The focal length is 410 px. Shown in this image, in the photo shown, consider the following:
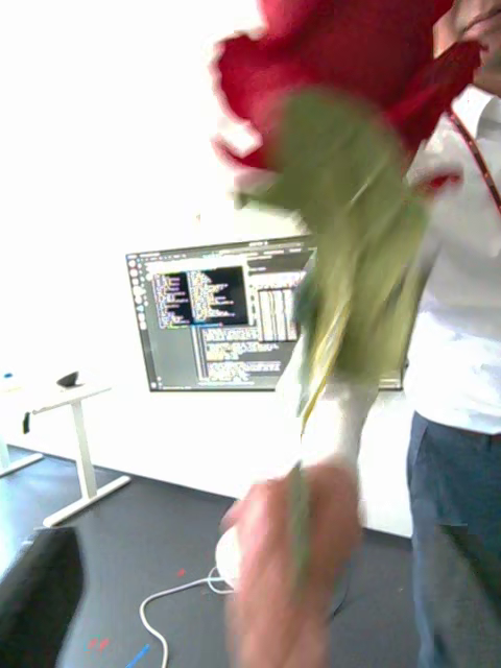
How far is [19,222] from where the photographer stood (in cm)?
284.7

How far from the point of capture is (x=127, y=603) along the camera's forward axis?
1.69 m

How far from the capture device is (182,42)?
1863 mm

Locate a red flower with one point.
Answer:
[344,64]

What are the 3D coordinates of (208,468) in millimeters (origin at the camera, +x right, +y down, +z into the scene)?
(-221, 791, 2442)

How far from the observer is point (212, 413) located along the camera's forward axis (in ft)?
7.64

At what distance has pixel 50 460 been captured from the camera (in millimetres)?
3335

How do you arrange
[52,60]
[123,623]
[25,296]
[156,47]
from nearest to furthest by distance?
[123,623] → [156,47] → [52,60] → [25,296]

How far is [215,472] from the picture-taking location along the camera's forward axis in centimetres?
241.9

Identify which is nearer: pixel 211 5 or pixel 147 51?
pixel 211 5

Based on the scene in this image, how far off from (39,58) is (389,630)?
130.25 inches

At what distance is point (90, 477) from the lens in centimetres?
255.6

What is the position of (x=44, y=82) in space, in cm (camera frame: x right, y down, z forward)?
(-119.4, -150.2, 241.0)

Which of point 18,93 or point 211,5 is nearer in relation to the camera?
point 211,5

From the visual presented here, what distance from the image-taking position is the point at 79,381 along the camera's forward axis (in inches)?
110.15

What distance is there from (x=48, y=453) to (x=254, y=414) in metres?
2.21

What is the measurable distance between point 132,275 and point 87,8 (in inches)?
59.26

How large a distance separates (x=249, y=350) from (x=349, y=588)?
103.9 centimetres
